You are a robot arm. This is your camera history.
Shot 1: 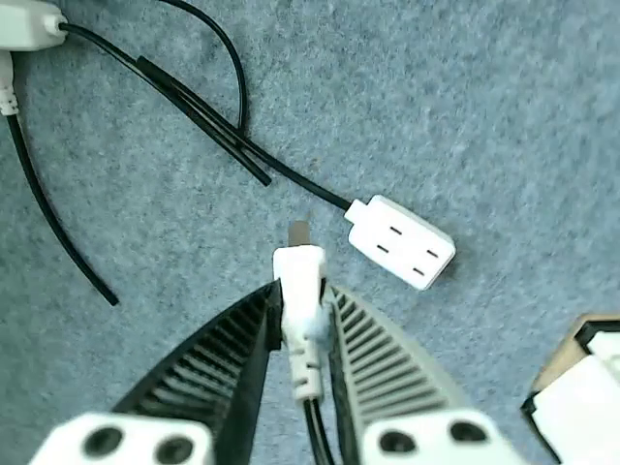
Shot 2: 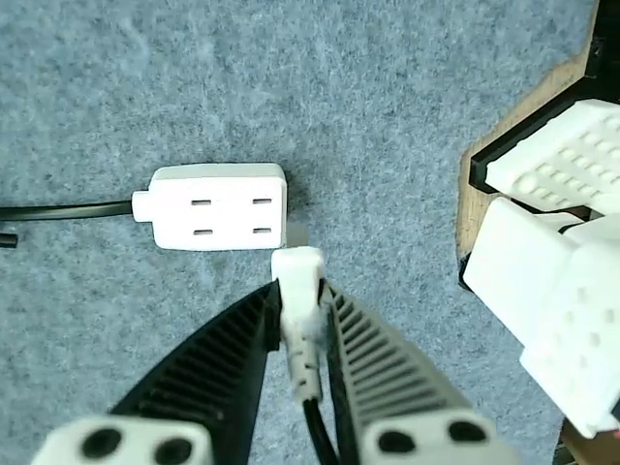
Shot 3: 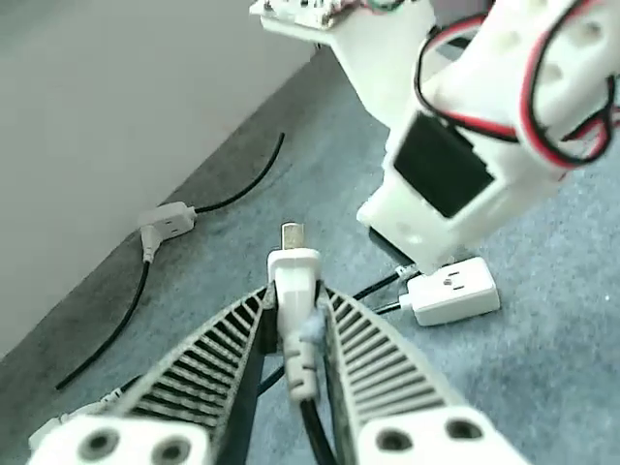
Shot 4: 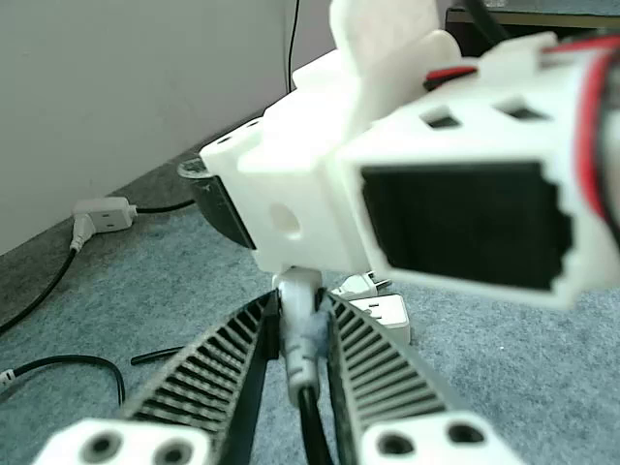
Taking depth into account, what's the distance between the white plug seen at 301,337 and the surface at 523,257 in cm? about 6.2 cm
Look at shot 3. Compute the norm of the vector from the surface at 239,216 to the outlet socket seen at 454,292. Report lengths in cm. about 22.9 cm
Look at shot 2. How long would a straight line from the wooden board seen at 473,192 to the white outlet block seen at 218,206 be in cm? about 11.8 cm
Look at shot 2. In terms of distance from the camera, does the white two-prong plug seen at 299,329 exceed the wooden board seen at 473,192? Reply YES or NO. NO
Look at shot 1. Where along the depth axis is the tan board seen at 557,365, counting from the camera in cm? about 25.0 cm
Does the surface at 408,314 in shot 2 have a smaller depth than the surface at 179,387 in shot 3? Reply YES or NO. NO
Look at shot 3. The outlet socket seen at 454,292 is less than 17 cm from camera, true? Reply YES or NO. NO
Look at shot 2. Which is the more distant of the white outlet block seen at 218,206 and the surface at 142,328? the surface at 142,328
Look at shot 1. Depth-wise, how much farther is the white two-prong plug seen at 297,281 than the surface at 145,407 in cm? about 4.8 cm
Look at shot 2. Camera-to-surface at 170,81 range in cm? about 15.5 cm
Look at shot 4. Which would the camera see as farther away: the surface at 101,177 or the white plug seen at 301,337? the surface at 101,177
